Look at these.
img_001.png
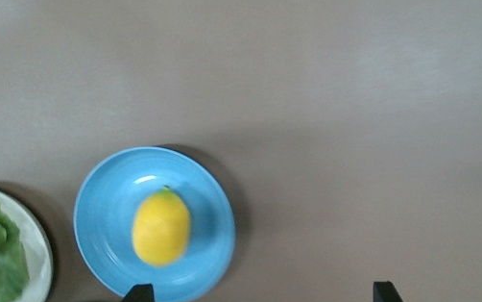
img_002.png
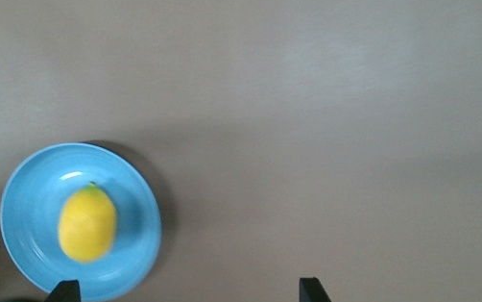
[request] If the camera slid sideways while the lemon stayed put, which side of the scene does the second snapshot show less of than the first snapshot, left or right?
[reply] left
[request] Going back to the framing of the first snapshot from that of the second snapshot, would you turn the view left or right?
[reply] left
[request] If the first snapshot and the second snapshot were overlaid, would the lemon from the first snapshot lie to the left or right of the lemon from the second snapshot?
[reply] right
